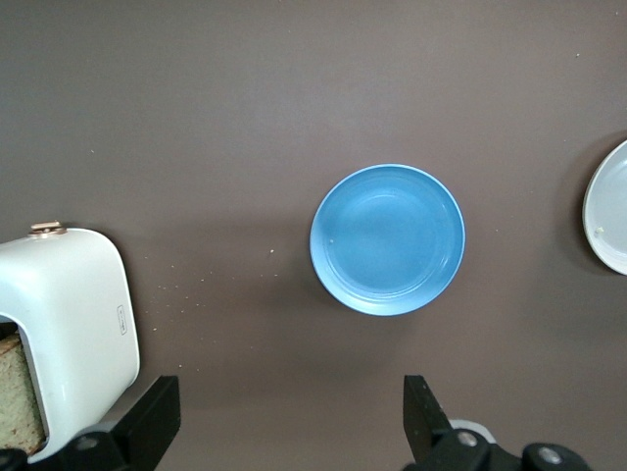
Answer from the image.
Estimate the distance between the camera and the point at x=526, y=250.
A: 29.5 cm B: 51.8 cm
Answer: B
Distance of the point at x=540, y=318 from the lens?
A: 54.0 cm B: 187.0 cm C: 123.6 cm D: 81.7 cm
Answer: A
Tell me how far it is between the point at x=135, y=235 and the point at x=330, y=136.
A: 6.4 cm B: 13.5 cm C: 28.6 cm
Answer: C
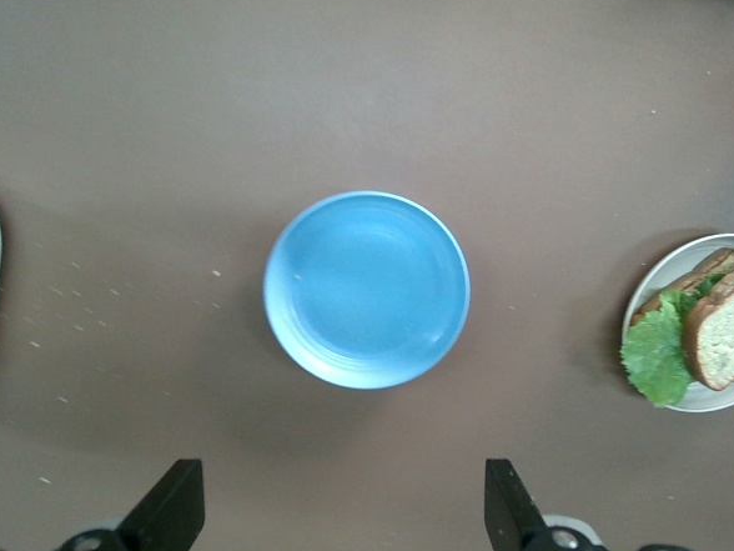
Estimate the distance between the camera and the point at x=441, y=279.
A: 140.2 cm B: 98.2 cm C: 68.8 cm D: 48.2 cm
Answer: D
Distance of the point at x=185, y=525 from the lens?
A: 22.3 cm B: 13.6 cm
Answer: B
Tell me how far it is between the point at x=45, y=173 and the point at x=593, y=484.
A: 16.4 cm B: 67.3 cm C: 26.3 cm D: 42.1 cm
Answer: B
